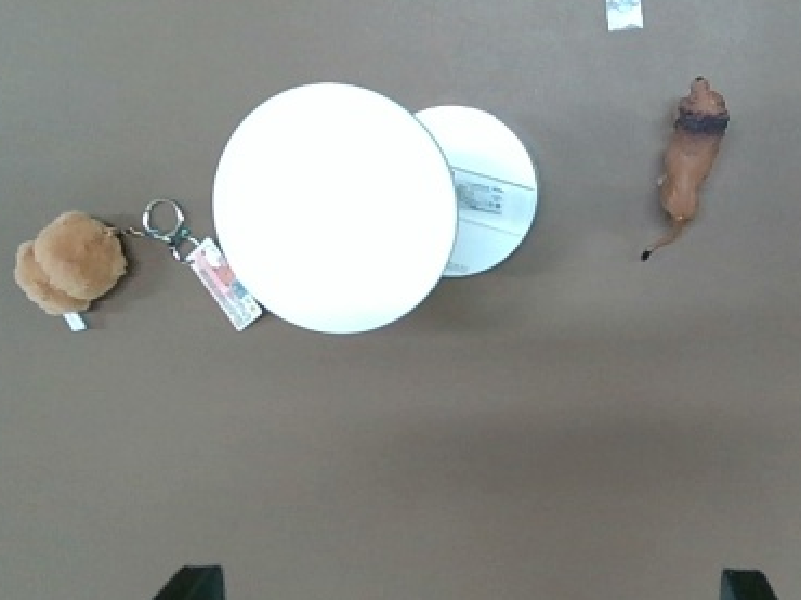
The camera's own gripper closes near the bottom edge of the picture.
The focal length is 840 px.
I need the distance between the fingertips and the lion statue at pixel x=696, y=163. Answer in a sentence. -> The lion statue at pixel x=696, y=163 is located 0.419 m from the end effector's fingertips.
